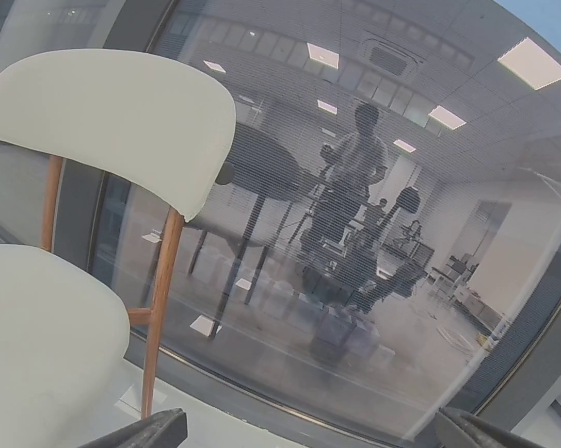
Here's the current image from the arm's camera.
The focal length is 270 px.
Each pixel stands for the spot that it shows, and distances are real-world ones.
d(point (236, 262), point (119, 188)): 42.7 cm
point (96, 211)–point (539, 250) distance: 131.6 cm
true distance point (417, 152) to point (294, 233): 36.9 cm
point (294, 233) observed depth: 68.5 cm
